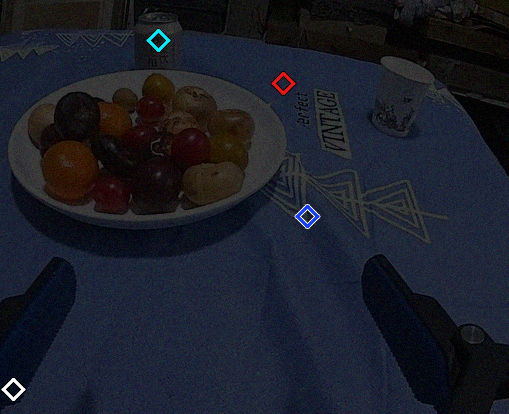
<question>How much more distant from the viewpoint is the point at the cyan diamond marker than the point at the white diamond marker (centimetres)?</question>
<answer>34.2</answer>
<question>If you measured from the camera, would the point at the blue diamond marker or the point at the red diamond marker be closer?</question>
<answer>point at the blue diamond marker</answer>
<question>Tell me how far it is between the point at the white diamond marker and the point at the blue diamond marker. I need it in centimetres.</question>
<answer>25.7</answer>
